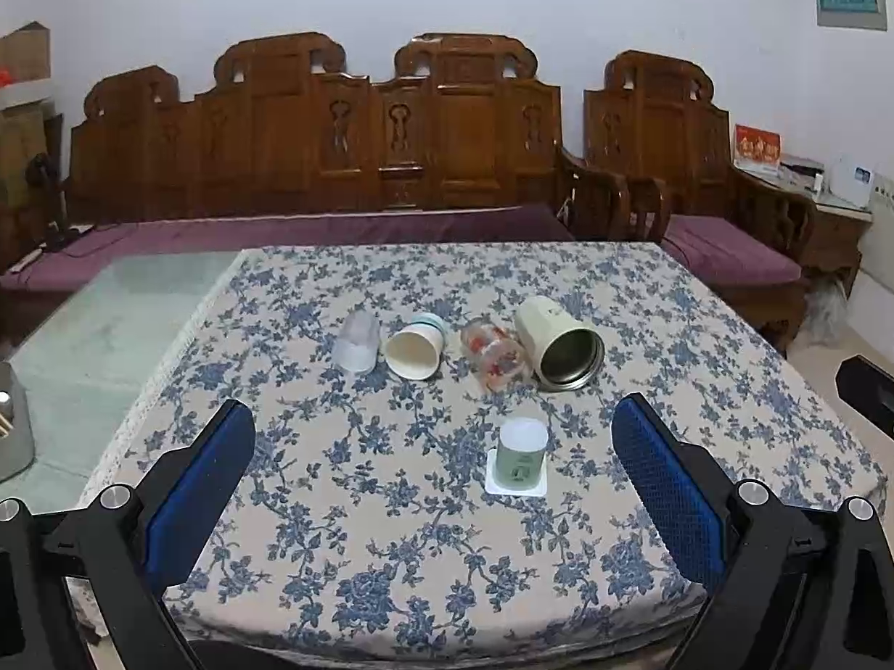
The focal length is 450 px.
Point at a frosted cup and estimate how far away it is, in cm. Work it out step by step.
Location: (361, 338)
Opposite edges: (351, 373), (362, 308)
Span in the image = sqrt((362 - 351)**2 + (373 - 308)**2) = 66 px
True span ~ 9.2 cm
Distance from the camera = focal length * true span / span in the image = 450 * 9.2 / 66 = 62.7 cm
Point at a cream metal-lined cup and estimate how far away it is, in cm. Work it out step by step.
Location: (559, 343)
Opposite edges: (531, 365), (577, 320)
Span in the image = sqrt((577 - 531)**2 + (365 - 320)**2) = 64 px
True span ~ 7.9 cm
Distance from the camera = focal length * true span / span in the image = 450 * 7.9 / 64 = 55.5 cm
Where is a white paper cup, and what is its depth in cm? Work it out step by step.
Location: (411, 354)
Opposite edges: (404, 327), (435, 372)
Span in the image = sqrt((435 - 404)**2 + (372 - 327)**2) = 55 px
True span ~ 7.2 cm
Distance from the camera = focal length * true span / span in the image = 450 * 7.2 / 55 = 58.9 cm
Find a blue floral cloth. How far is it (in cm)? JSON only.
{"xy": [362, 478], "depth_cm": 42.0}
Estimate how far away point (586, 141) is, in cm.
161.7
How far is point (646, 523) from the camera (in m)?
0.353
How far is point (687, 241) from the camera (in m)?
1.275
